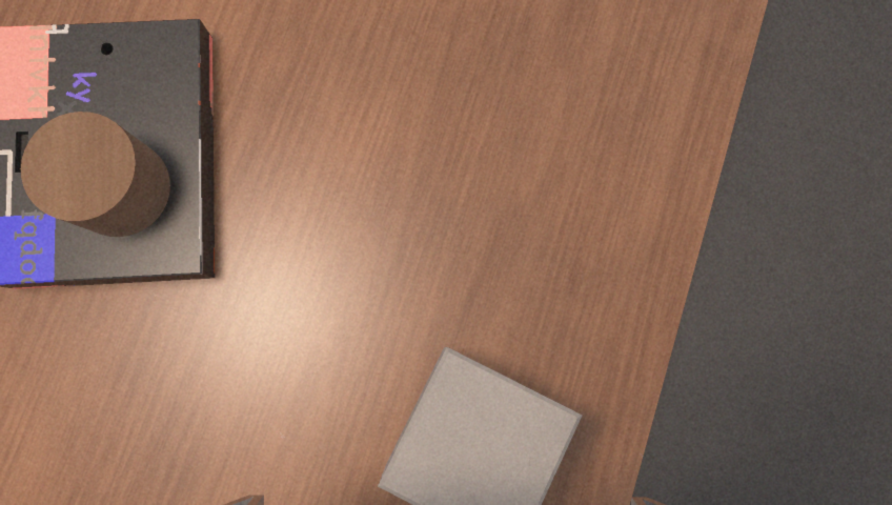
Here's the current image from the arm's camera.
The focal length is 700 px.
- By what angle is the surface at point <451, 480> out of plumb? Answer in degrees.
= 90
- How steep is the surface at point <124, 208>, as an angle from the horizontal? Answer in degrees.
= 90
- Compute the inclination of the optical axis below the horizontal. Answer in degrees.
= 82
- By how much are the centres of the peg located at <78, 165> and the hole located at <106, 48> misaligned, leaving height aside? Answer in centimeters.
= 5.5
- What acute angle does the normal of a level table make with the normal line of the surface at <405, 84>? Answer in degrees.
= 0
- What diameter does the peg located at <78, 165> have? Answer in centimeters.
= 3.7
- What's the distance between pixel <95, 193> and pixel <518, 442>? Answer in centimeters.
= 15.7
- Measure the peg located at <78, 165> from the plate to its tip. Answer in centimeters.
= 3.1
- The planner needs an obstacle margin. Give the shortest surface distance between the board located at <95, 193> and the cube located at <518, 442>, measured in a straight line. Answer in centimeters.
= 9.1
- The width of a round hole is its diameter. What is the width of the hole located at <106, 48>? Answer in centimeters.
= 0.5
